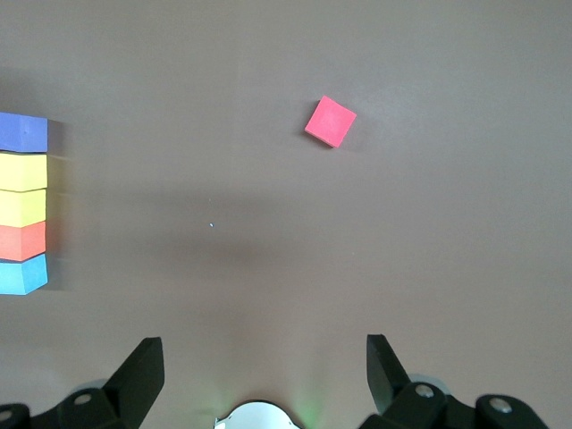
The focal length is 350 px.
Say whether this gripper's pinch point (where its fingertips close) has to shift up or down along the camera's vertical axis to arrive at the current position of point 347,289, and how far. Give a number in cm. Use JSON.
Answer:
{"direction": "down", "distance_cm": 8.0}

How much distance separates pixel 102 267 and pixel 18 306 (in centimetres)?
20.1

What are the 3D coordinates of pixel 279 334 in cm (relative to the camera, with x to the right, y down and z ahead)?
(-1.8, 23.5, 68.4)

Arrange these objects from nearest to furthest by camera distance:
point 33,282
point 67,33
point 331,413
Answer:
point 67,33 → point 33,282 → point 331,413

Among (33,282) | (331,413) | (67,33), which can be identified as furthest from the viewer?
(331,413)

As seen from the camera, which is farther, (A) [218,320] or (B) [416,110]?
(A) [218,320]

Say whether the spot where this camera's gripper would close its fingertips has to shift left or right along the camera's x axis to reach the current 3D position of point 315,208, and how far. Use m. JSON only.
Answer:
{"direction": "right", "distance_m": 0.061}

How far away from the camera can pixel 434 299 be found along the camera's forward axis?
66.0 centimetres

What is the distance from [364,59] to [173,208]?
424 mm

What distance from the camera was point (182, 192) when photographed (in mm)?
631

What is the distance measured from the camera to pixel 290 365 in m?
0.698

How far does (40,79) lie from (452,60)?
2.320 feet

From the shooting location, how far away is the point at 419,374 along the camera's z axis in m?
0.693

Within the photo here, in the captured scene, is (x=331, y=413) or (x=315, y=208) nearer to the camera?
(x=315, y=208)

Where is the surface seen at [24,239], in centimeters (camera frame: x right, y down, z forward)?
(-46.2, 4.1, 60.1)

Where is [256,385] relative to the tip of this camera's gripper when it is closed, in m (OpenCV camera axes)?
(-0.054, 0.290, 0.546)

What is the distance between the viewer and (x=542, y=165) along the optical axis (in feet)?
1.976

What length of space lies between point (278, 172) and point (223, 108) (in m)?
0.146

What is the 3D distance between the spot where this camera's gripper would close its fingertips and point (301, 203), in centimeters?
47.4

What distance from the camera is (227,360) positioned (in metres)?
0.700

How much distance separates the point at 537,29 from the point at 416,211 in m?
0.348

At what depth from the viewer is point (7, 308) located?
692 mm

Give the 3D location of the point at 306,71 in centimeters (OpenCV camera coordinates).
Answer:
(3.0, -24.3, 58.2)

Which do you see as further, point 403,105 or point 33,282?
point 33,282

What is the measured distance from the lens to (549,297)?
2.138 feet

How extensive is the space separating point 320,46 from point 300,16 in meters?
0.057

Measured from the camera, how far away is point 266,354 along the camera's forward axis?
69.4cm
